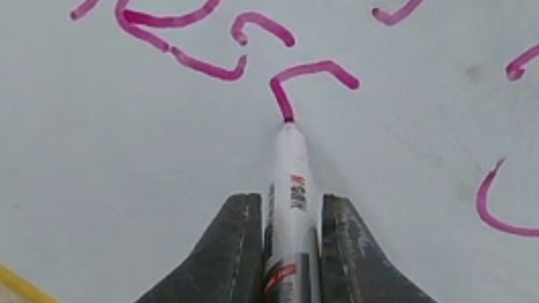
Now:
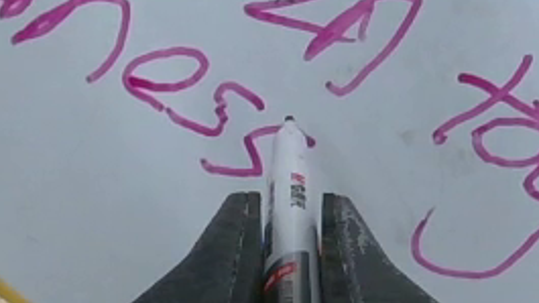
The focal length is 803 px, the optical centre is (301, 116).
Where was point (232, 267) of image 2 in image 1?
on the gripper
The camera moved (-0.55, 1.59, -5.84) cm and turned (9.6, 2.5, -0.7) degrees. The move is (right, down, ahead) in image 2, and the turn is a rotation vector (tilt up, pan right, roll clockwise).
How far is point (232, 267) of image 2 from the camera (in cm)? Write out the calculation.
Match in image 1: it moves with the camera, so can't triangulate
Depth by eye ≈ 10.4 cm
